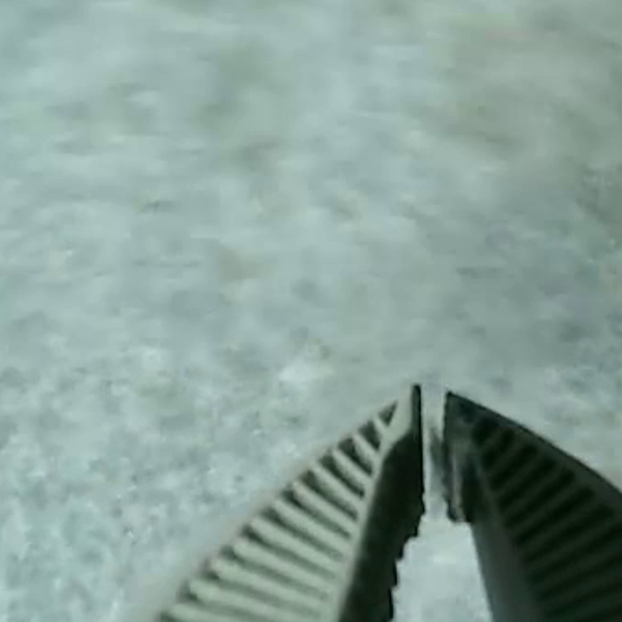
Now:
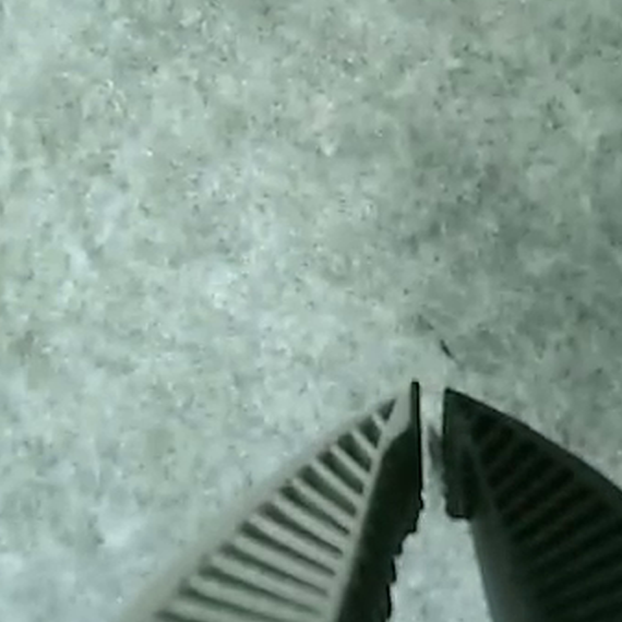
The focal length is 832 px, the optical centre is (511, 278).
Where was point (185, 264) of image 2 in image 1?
[454, 141]
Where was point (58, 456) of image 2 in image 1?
[248, 273]
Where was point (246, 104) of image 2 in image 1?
[578, 12]
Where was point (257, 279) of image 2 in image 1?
[520, 183]
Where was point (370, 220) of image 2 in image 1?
out of view
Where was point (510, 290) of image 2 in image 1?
out of view
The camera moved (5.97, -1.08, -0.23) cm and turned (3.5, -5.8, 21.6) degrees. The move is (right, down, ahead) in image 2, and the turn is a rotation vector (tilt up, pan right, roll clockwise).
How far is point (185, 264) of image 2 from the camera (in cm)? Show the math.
Match in image 1: (454, 141)
Lens distortion: small
Corrected for the turn = (454, 141) rotated by (-3.5, 5.8, -21.6) degrees = (500, 207)
Parallax in x = 500 - 185 = 315 px
Pixels from centre = 500 - 511 = -11 px
Depth = (focal length * move right - pixels from centre * move ahead) / parallax = (832 * 5.97 - (-11) * (-0.23)) / 315 = (4967.04 - 2.53) / 315 = 4964.51 / 315 = 15.8 cm
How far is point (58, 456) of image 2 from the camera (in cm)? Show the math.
Match in image 1: (248, 273)
Lens distortion: small
Corrected for the turn = (248, 273) rotated by (-3.5, 5.8, -21.6) degrees = (361, 402)
Parallax in x = 361 - 58 = 303 px
Pixels from centre = 361 - 511 = -150 px
Depth = (focal length * move right - pixels from centre * move ahead) / parallax = (832 * 5.97 - (-150) * (-0.23)) / 303 = (4967.04 - 34.5) / 303 = 4932.54 / 303 = 16.3 cm
